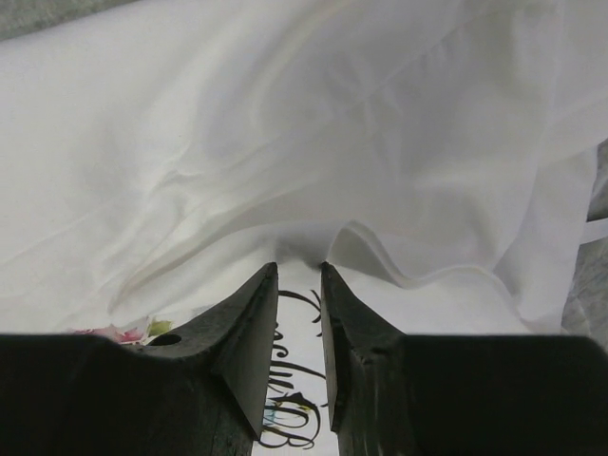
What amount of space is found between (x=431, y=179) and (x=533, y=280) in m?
0.098

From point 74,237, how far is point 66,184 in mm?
24

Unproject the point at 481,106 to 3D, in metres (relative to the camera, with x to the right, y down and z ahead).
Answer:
(0.073, -0.051, 0.159)

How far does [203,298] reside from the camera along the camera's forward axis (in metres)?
0.182

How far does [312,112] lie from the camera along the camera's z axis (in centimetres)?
15.0

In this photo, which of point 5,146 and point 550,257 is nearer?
point 5,146

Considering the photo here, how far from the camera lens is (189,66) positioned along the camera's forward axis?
134 mm

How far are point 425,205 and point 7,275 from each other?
0.191m

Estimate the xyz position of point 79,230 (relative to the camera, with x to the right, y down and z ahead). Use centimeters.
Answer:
(-9.8, 0.2, 15.5)

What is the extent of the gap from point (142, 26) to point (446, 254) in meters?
0.164

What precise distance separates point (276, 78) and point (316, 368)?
0.163m

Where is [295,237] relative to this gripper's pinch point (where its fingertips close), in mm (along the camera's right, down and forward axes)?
(-2, -13, 22)

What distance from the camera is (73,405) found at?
32 millimetres

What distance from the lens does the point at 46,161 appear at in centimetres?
14.2

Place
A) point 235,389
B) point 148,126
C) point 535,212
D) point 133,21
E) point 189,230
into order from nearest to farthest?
point 235,389 < point 133,21 < point 148,126 < point 189,230 < point 535,212

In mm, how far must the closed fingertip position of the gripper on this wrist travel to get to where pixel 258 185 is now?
41

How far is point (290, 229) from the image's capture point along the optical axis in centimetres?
16.9

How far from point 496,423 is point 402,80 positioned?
0.143m

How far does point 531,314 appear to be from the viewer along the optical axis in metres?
0.223

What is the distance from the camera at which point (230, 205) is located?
0.530 ft

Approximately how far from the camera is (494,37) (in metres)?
0.147

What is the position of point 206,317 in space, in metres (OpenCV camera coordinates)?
(-0.026, 0.022, 0.091)

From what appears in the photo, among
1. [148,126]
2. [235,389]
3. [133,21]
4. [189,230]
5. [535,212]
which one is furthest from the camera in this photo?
[535,212]

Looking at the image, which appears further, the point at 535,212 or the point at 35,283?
the point at 535,212

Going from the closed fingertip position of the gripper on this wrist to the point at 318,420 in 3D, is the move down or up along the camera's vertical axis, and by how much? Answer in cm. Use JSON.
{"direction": "down", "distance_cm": 11.1}

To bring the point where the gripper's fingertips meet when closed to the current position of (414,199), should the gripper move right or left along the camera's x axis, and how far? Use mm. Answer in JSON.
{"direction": "right", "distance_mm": 54}

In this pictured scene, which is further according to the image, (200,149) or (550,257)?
(550,257)
